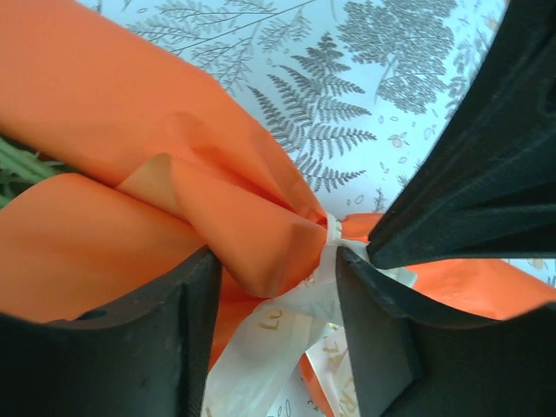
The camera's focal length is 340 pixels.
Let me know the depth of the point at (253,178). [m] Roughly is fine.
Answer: 0.16
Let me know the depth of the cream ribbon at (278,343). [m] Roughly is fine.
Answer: 0.15
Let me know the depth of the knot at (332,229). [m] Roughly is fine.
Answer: 0.17
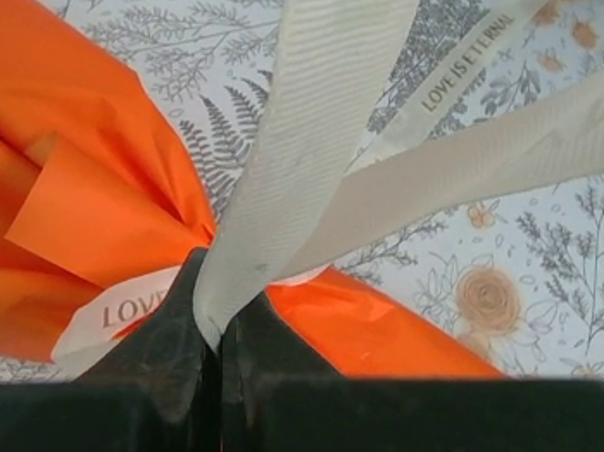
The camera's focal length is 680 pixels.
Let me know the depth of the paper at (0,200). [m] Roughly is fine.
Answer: 0.30
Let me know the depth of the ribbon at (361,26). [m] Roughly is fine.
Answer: 0.08
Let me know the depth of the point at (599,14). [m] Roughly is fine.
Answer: 0.53
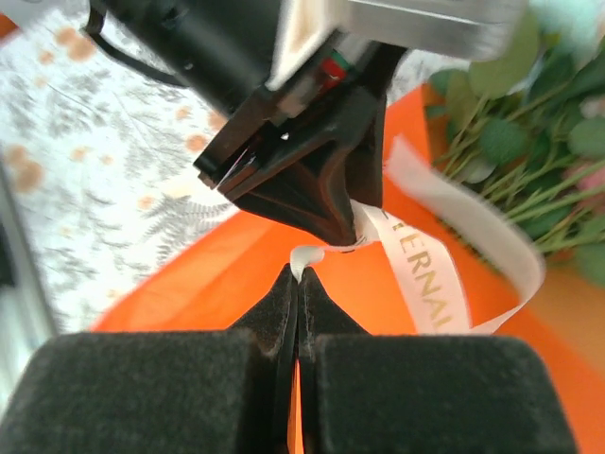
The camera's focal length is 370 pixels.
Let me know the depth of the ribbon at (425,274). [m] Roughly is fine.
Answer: 0.16
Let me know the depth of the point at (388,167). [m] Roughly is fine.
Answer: 0.28
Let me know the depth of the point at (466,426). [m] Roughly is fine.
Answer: 0.03
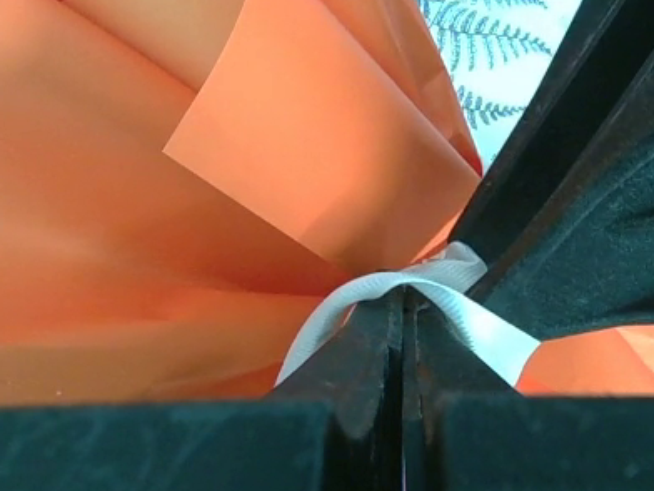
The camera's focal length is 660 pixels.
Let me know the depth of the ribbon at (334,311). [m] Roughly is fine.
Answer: 0.13
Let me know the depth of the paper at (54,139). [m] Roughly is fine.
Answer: 0.13
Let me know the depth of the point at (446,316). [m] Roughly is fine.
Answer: 0.12
